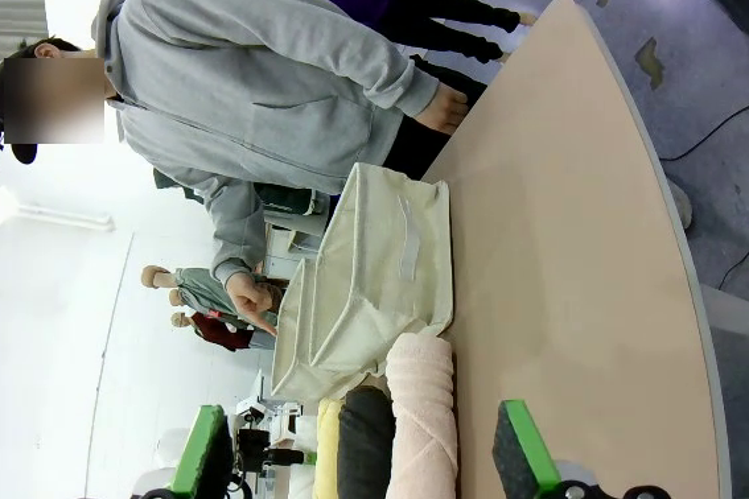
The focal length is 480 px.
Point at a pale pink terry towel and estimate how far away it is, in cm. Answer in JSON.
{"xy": [419, 362], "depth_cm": 52.1}
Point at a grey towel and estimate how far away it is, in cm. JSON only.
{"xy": [366, 419], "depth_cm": 66.3}
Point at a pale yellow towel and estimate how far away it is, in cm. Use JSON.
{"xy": [322, 498], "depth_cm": 78.0}
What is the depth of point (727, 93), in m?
0.956
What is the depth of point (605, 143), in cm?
36.5
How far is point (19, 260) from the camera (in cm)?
408.5
